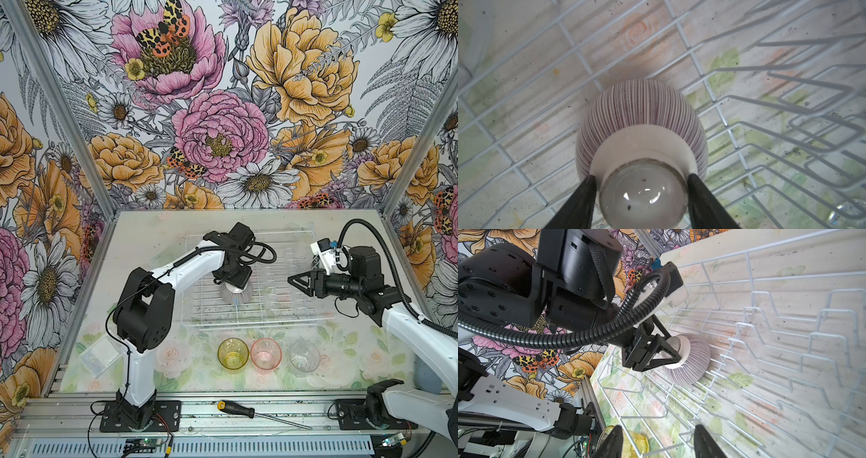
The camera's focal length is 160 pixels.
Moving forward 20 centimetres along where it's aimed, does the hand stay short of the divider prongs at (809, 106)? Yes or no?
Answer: No
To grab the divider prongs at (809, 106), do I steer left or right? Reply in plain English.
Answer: Looks like right.
